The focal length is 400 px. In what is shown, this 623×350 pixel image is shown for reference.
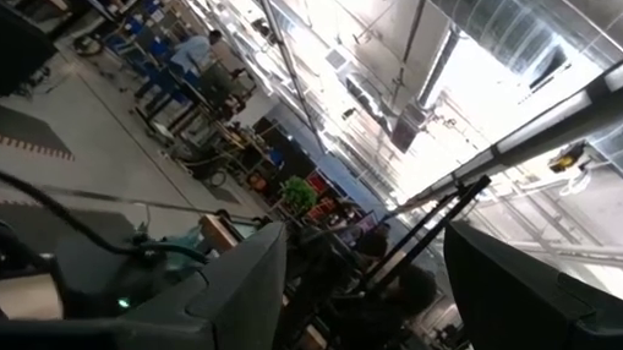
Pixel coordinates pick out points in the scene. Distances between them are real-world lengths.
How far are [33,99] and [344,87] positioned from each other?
130.83 inches

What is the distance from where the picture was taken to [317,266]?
492mm

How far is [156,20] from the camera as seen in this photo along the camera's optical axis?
5217mm

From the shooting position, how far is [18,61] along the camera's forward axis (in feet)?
9.962

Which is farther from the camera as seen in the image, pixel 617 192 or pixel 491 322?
pixel 617 192

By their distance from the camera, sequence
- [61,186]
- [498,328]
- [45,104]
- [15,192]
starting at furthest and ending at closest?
[45,104]
[61,186]
[15,192]
[498,328]

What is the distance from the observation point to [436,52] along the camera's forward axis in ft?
11.619

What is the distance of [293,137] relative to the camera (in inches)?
219.25

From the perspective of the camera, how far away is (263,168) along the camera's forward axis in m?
5.574

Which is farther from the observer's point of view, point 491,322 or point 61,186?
point 61,186

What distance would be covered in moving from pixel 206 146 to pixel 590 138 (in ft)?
14.812

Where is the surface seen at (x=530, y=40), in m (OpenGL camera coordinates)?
(1.195, 0.731, -2.078)

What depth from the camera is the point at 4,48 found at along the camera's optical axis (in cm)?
288.9

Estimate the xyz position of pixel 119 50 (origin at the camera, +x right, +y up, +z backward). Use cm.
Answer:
(-249.7, 162.1, -528.2)

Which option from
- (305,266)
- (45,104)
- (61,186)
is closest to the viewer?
(305,266)

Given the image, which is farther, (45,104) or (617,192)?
(45,104)

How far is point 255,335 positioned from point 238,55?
222.08 inches

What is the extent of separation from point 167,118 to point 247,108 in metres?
1.079

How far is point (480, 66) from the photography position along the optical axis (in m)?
2.969

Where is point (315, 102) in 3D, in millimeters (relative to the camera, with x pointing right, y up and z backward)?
(58, 998, -5450)

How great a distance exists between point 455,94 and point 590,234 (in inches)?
70.10

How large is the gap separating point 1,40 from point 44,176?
1.007 m

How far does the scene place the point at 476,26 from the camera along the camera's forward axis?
2.264 m
